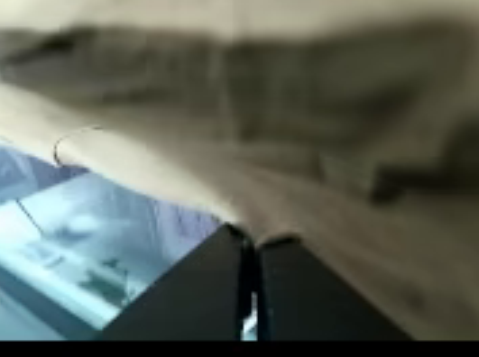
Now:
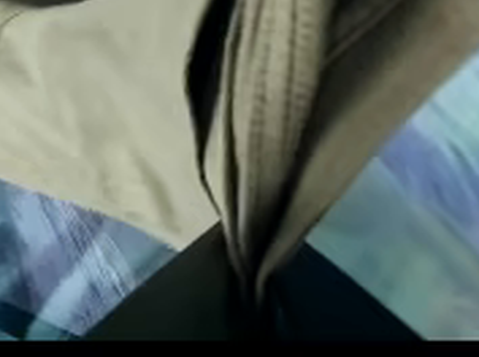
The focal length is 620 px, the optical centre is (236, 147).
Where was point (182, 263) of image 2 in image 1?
on the gripper
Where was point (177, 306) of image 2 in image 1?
on the gripper
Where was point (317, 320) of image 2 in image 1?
on the gripper
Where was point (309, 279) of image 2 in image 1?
on the gripper
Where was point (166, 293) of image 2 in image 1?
on the gripper
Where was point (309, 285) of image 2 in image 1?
on the gripper
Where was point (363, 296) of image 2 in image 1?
on the gripper
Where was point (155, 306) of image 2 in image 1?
on the gripper
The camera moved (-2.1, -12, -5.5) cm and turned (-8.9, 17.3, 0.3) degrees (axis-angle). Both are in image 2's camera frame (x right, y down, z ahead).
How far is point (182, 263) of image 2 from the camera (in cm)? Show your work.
In image 1: it moves with the camera, so can't triangulate
Depth ~ 12.7 cm
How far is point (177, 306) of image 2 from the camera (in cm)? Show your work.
In image 1: it moves with the camera, so can't triangulate
Depth ~ 10.9 cm
